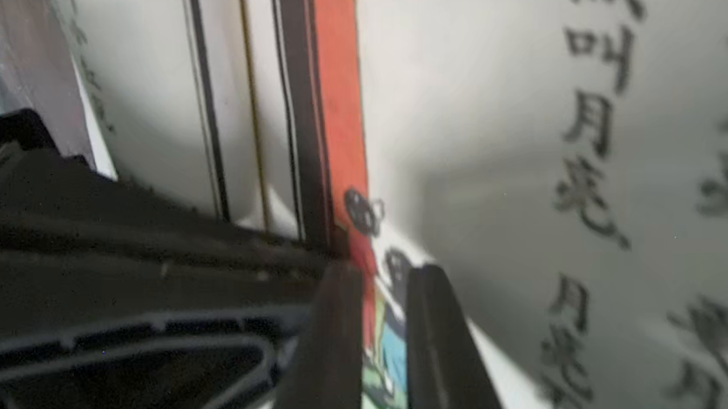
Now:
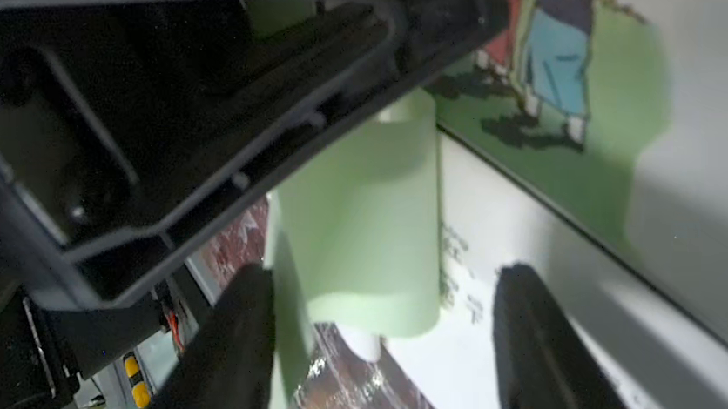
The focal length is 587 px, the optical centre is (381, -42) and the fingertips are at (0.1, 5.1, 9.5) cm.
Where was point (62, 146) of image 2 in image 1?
out of view
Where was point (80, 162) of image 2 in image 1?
out of view
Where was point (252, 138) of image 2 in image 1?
out of view
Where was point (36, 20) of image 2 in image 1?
[3, 384]
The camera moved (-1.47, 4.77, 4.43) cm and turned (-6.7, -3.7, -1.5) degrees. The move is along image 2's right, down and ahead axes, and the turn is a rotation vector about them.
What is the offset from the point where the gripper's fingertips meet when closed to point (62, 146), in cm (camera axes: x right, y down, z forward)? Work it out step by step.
Same point in image 1: out of view, so can't triangulate
Depth by eye ≈ 8.5 cm
Right of the camera ≈ -4.6 cm
Down from the camera ≈ 2.5 cm
Offset = (right, down, depth) - fingertips = (-4.6, 2.5, 8.5) - (0.1, 5.1, 9.5) = (-4.7, -2.6, -1.0) cm
Would the fingertips close on that exact spot? no
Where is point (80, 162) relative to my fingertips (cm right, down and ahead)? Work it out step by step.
Same point in image 1: out of view, so can't triangulate
Depth by eye ≈ 8.7 cm
Right of the camera ≈ -4.4 cm
Down from the camera ≈ 2.8 cm
Offset = (right, down, depth) - fingertips = (-4.4, 2.8, 8.7) - (0.1, 5.1, 9.5) = (-4.5, -2.3, -0.8) cm
Would the fingertips close on that exact spot? no
